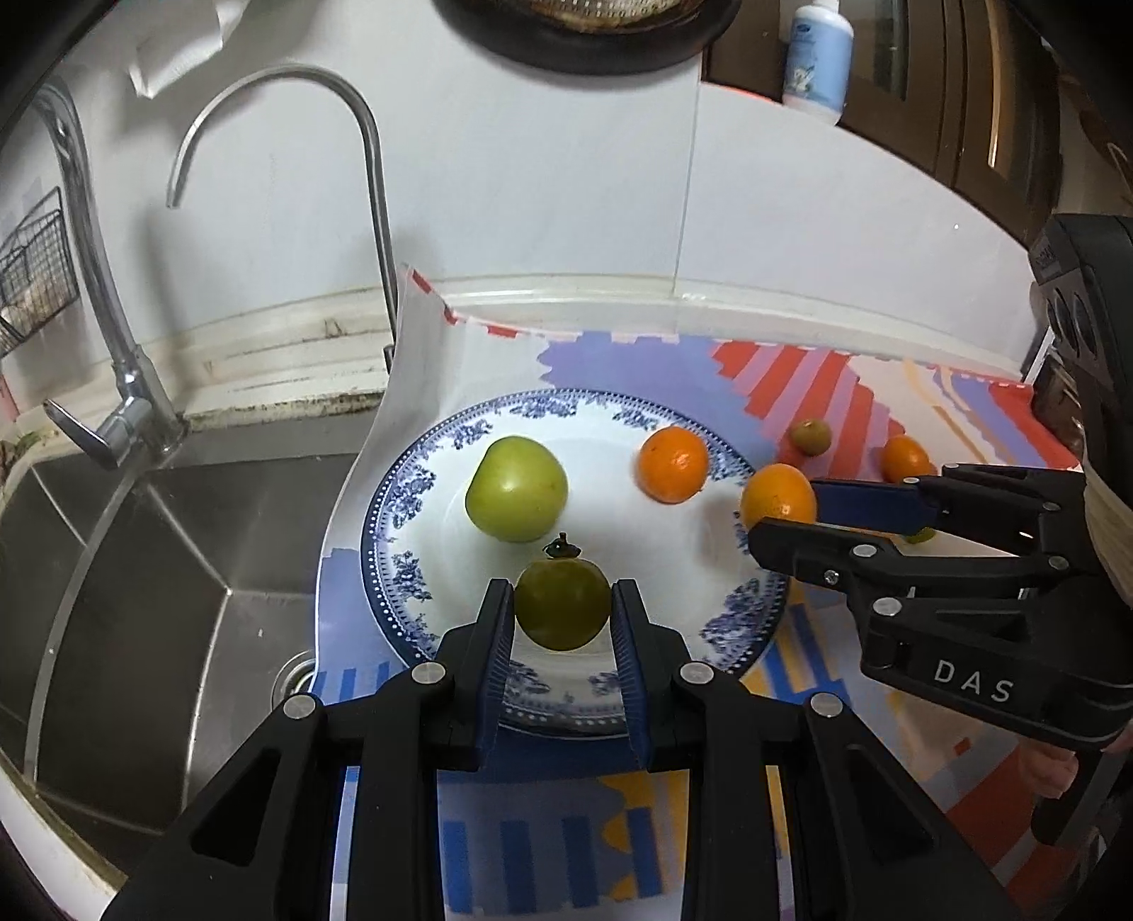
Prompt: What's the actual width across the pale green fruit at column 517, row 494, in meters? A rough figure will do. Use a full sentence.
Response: The span of the pale green fruit at column 517, row 494 from edge to edge is 0.04 meters.

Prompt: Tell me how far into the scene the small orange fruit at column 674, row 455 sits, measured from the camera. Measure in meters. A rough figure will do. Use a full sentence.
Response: In this image, the depth of the small orange fruit at column 674, row 455 is roughly 0.22 meters.

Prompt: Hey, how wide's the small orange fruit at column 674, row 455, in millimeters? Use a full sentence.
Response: In reality, the small orange fruit at column 674, row 455 is 38 millimeters wide.

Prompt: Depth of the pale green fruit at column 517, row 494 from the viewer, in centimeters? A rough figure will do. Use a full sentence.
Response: From the lens, the pale green fruit at column 517, row 494 is about 19 centimeters away.

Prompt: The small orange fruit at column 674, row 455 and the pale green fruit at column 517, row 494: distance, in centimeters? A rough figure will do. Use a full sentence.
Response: A straight line from the small orange fruit at column 674, row 455 to the pale green fruit at column 517, row 494 would be 9 centimeters long.

